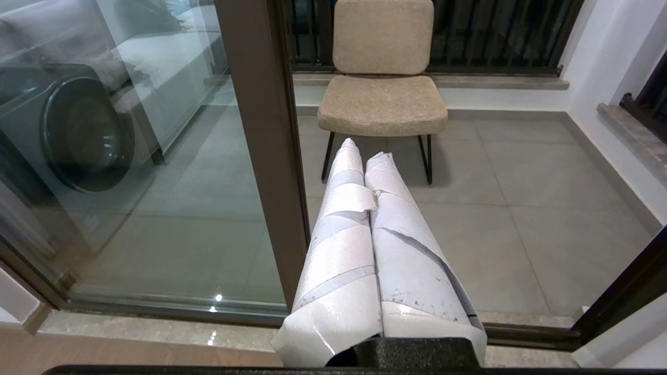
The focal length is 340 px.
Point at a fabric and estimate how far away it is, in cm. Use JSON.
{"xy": [381, 107], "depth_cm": 175.4}
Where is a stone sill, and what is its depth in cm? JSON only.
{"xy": [448, 81], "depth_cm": 223.8}
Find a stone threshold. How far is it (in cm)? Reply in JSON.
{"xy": [631, 132], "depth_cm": 169.1}
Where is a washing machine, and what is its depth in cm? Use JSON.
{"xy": [77, 139], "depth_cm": 76.9}
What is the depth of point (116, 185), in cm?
86.1
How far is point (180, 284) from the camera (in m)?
1.171
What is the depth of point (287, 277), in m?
1.026
